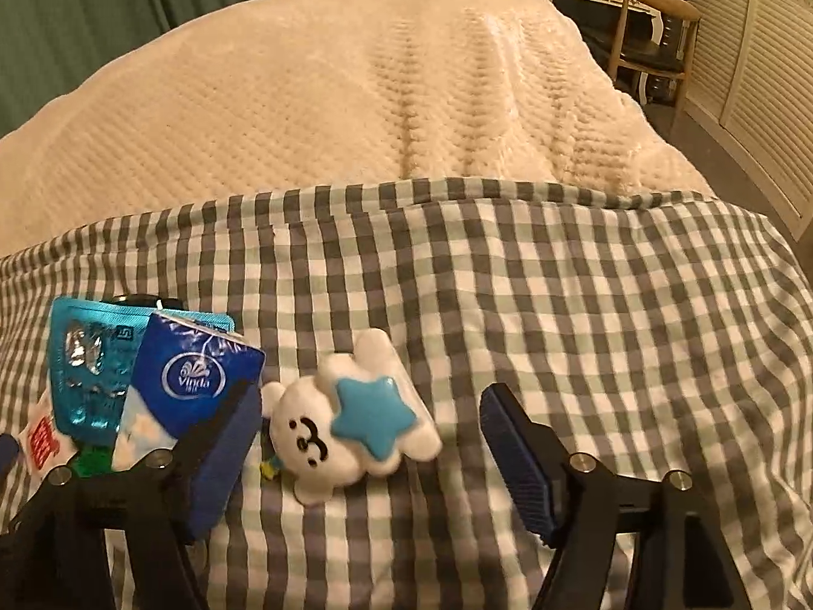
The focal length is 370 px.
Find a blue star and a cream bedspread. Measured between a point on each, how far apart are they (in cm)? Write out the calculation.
Blue star: pixel (373, 417), depth ≈ 11.5 cm
Cream bedspread: pixel (421, 74), depth ≈ 25.7 cm
Difference in the image plane ≈ 21.2 cm
Depth difference = 25.7 - 11.5 = 14.2 cm
Straight-line distance = sqrt(difference in the image plane^2 + depth difference^2) = sqrt(21.2^2 + 14.2^2) = 25.5 cm
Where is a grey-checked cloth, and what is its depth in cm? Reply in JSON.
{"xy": [662, 330], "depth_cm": 14.3}
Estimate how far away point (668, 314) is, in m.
0.145
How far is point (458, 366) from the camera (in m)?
0.149
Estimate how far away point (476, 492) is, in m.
0.125
